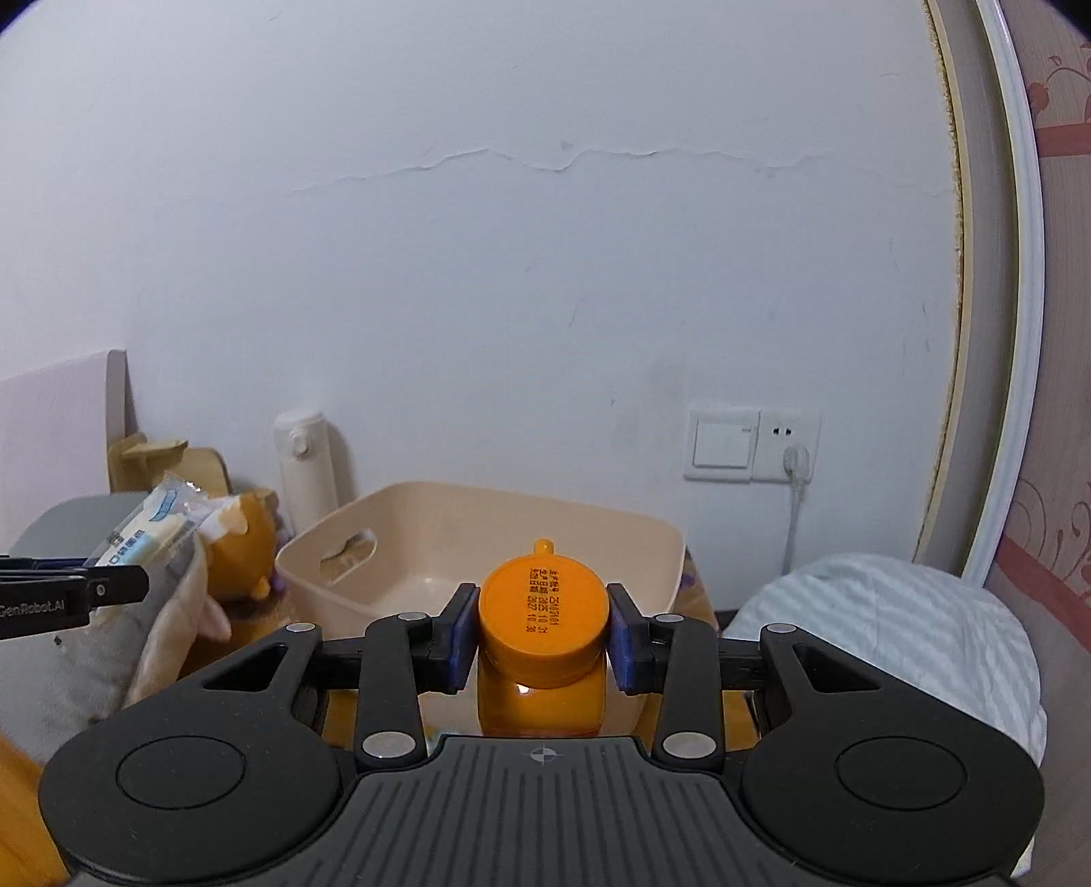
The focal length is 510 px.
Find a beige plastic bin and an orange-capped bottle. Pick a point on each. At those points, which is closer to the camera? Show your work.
Beige plastic bin: at (407, 543), depth ≈ 52.4 cm
Orange-capped bottle: at (543, 608), depth ≈ 11.5 cm
Compare the depths: 11.5 < 52.4
Closer to the camera: orange-capped bottle
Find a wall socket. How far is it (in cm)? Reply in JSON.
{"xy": [782, 429], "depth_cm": 57.1}
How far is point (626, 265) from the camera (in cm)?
51.8
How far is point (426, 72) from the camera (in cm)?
43.5
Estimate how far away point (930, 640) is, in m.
0.34
